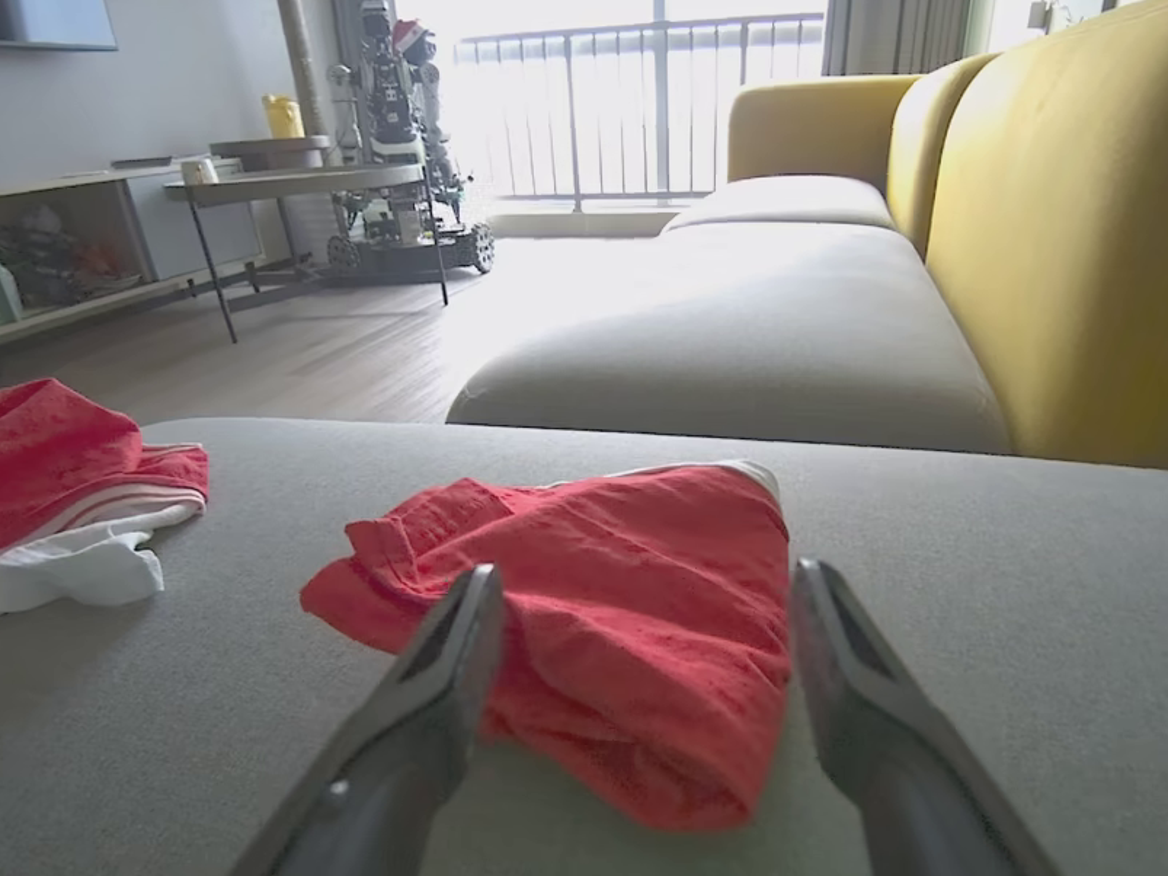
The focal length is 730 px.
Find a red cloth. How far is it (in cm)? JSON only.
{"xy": [643, 558], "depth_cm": 28.4}
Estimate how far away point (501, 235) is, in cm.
384.6
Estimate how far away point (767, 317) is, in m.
0.860
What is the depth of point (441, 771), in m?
0.083
